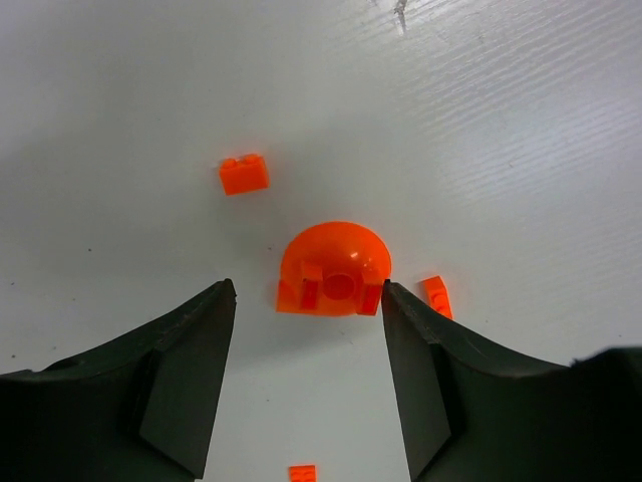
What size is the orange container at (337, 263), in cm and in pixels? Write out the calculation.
Physical size ≈ 4.5 cm
Edge pixels: (281, 264), (389, 273)
Size in pixels = sqrt((389 - 281)^2 + (273 - 264)^2) = 108 px
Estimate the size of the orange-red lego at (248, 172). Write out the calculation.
Physical size ≈ 1.6 cm
Edge pixels: (221, 179), (266, 169)
Size in pixels = sqrt((266 - 221)^2 + (179 - 169)^2) = 46 px
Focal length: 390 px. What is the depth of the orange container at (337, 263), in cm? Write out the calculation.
Distance from the camera = focal length * physical size / size in pixels = 390 * 4.5 / 108 = 16.2 cm
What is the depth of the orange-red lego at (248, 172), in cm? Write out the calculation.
Distance from the camera = focal length * physical size / size in pixels = 390 * 1.6 / 46 = 13.6 cm
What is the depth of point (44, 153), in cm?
13.8
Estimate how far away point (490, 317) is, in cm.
18.7
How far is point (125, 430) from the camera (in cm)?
6.9
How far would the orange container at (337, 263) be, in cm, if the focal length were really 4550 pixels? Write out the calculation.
Distance from the camera = focal length * physical size / size in pixels = 4550 * 4.5 / 108 = 189.6 cm
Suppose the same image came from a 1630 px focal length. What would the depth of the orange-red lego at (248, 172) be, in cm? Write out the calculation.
Distance from the camera = focal length * physical size / size in pixels = 1630 * 1.6 / 46 = 56.7 cm
